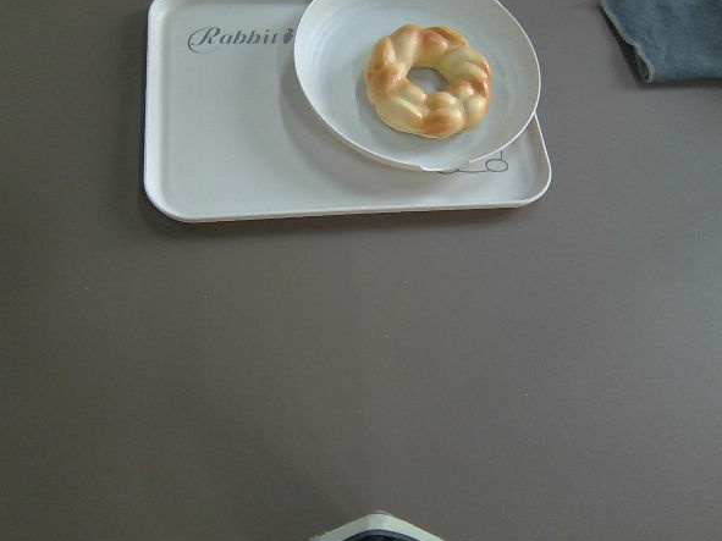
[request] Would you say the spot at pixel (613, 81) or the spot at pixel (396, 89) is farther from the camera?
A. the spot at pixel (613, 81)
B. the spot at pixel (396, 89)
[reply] A
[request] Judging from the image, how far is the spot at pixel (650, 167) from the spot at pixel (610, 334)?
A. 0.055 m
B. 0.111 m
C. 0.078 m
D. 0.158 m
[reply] D
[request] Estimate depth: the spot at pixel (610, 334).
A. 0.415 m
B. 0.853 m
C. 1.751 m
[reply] A
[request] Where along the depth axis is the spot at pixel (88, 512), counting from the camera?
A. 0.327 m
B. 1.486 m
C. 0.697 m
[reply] A
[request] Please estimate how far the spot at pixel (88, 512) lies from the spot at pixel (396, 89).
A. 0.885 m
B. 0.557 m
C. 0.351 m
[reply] C
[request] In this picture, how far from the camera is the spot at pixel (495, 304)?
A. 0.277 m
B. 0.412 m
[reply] B
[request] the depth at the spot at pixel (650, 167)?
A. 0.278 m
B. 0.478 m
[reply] B
